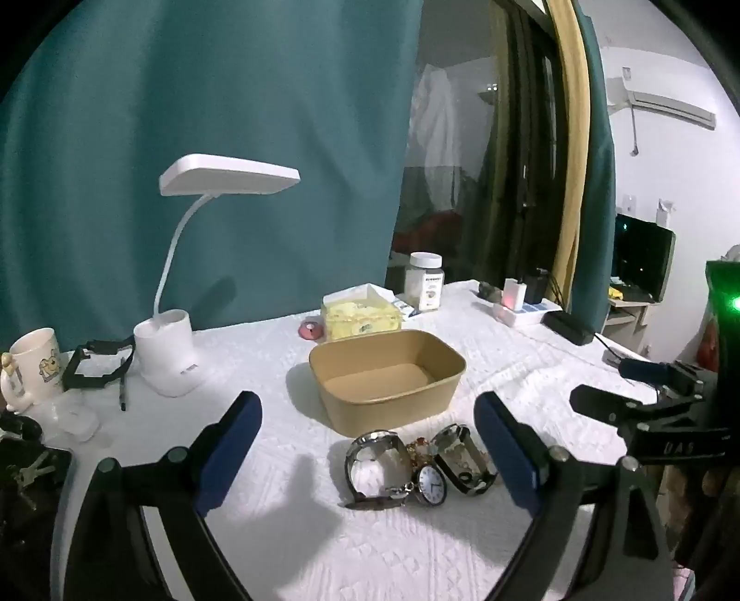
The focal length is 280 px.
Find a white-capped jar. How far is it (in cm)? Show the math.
Position in the image: (425, 276)
Edge pixels: (404, 280), (443, 283)
Apparent span = sqrt((443 - 404)**2 + (283 - 280)**2) = 39 px
Real span ~ 8.0 cm
Distance = focal length * real span / apparent span = 280 * 8.0 / 39 = 57.4 cm
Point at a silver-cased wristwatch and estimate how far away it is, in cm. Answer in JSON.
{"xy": [428, 485], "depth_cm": 20.0}
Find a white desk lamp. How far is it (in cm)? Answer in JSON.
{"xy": [173, 368], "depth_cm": 31.1}
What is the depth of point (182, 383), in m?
0.299
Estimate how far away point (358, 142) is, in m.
0.408
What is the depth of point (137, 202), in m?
0.297
